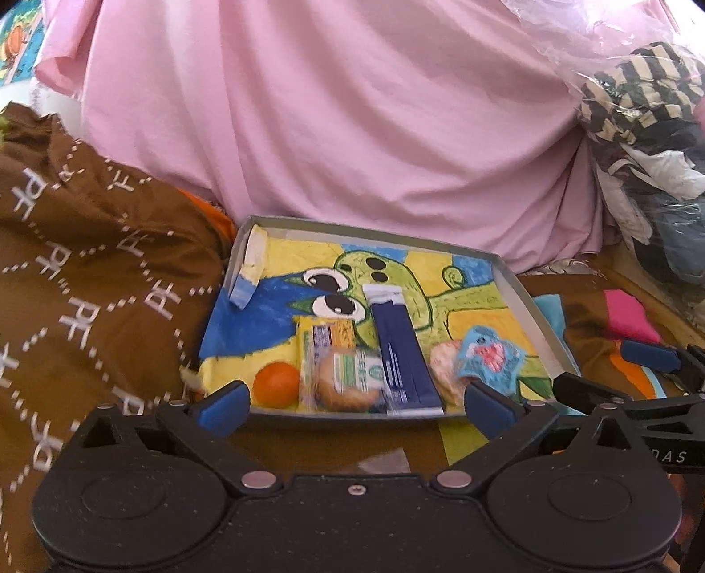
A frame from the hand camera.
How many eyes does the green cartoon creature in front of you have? Two eyes
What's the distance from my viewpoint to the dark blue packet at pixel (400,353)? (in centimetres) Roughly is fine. Approximately 29 centimeters
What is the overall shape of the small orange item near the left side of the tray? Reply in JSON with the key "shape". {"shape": "round"}
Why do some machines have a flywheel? A flywheel stores rotational energy and helps keep the machine's speed steady.
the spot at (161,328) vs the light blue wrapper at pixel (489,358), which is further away The light blue wrapper at pixel (489,358)
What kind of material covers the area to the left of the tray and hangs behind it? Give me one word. Fabric
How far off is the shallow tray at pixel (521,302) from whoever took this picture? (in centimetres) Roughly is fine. Approximately 40 centimeters
